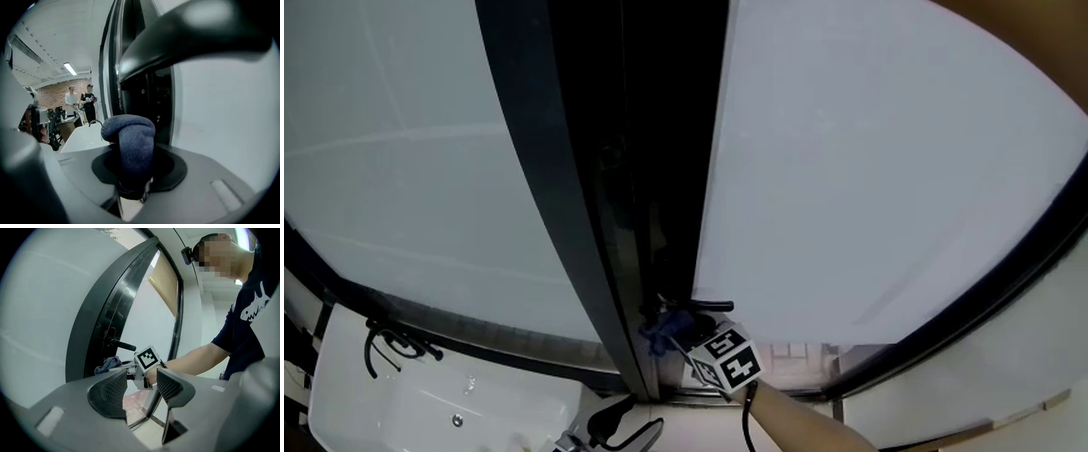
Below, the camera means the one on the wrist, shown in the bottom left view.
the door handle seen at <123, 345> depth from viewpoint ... 25.6 cm
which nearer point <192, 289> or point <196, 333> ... Point <196, 333>
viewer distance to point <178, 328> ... 84.8 cm
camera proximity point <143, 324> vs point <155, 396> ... Point <143, 324>
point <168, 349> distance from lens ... 74.2 cm
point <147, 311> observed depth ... 41.4 cm
